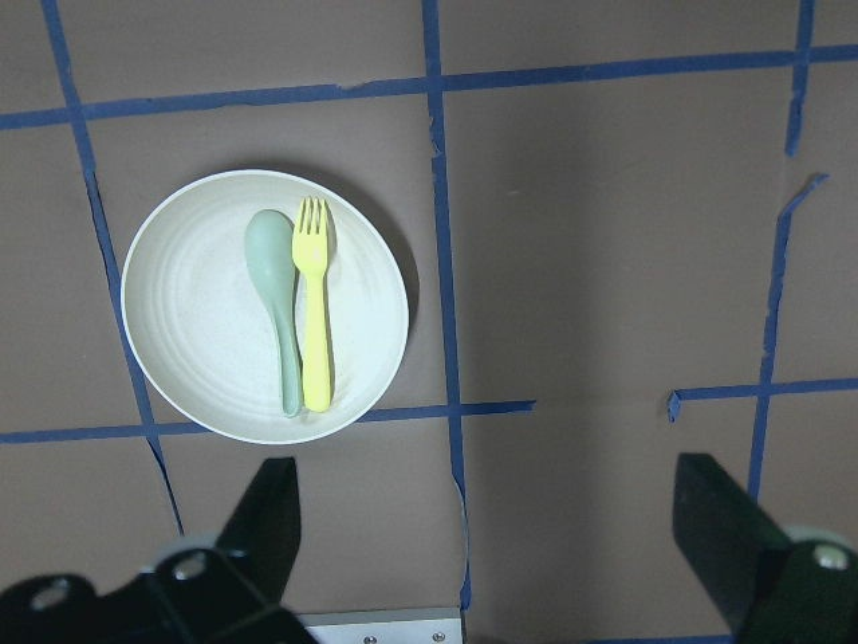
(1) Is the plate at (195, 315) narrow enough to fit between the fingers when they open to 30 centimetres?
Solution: Yes
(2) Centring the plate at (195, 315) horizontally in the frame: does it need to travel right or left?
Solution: Right
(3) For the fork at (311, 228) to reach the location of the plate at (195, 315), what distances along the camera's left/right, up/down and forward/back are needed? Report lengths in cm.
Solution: 9.3 centimetres left, 5.9 centimetres down, 3.7 centimetres forward
